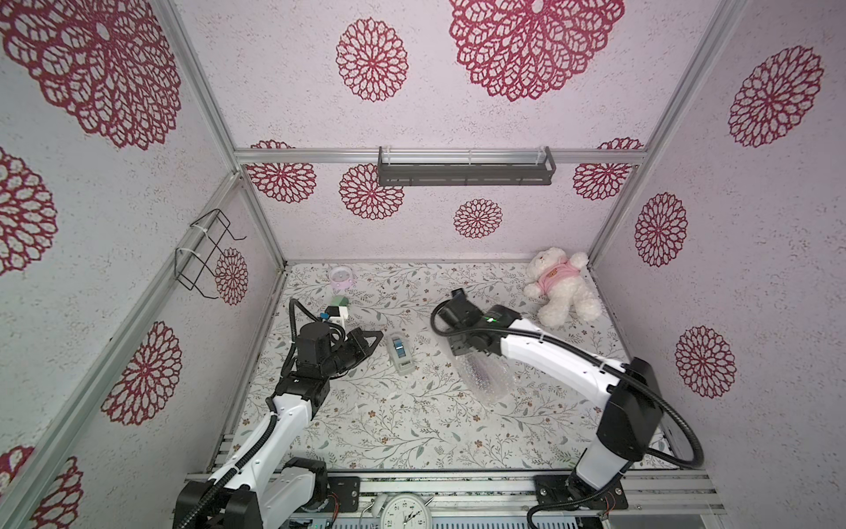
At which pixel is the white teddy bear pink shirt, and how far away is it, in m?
(557, 278), 1.070 m
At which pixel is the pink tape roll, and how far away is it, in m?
(343, 280), 1.151 m
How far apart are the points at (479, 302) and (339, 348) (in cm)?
56.4
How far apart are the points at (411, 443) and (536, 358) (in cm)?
46.2
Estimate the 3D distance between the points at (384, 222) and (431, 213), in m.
0.167
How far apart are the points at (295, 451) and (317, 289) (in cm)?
53.4
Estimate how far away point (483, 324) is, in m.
0.581
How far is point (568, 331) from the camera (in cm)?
104.5
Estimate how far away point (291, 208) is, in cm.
109.9
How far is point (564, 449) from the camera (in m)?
0.821
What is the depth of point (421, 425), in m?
0.857
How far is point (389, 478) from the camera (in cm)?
78.9
